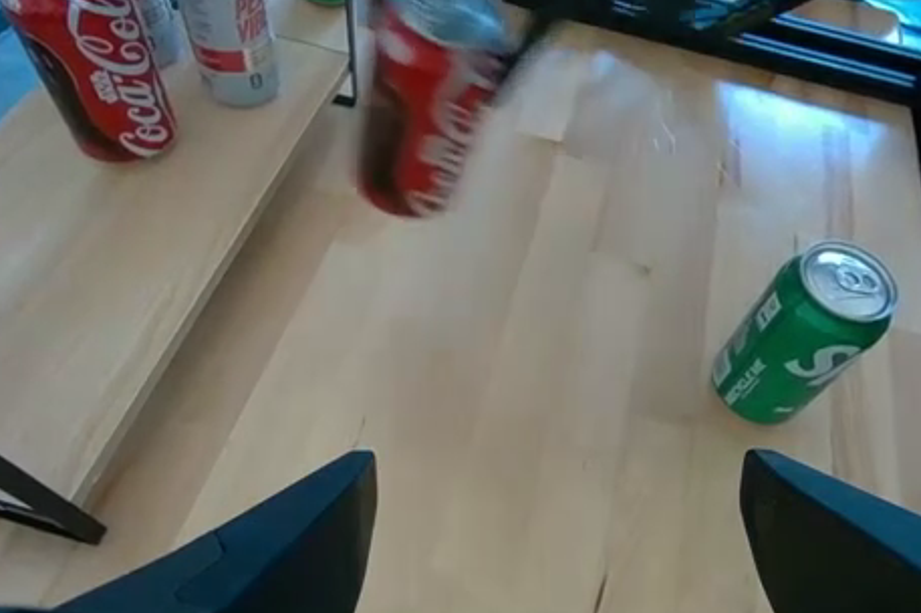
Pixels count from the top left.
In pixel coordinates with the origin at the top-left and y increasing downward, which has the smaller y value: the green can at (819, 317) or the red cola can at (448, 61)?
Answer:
the red cola can
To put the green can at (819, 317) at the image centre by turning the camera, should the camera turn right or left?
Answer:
right
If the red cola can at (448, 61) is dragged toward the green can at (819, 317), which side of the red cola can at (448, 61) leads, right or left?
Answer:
right
